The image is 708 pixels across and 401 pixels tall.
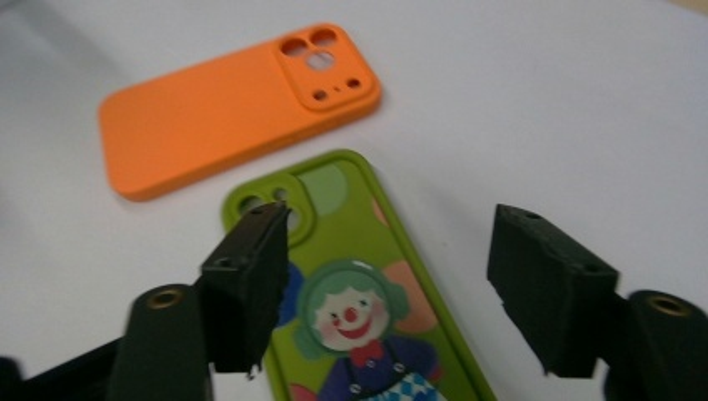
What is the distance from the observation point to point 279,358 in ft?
0.467

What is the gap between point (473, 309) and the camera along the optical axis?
155 mm

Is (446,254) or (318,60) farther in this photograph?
(318,60)

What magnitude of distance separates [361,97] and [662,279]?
163mm

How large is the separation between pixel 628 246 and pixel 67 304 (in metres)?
0.260

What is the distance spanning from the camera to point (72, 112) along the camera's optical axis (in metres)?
0.224

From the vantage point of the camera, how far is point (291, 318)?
149 mm

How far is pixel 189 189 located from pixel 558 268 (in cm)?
17.7

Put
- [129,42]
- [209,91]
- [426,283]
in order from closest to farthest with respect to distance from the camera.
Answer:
[426,283]
[209,91]
[129,42]

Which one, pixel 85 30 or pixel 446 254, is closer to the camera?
pixel 446 254

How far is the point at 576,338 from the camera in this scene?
0.069m

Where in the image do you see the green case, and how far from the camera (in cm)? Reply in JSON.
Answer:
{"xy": [368, 283], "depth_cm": 15.3}

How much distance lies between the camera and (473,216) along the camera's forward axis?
6.89 inches

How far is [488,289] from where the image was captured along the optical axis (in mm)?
159

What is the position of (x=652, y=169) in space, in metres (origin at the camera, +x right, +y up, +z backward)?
(0.149, 0.015, -0.180)

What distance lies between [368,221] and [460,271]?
47 mm

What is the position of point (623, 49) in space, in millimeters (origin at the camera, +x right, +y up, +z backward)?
(163, 91, -218)

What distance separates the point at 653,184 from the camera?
0.176 m
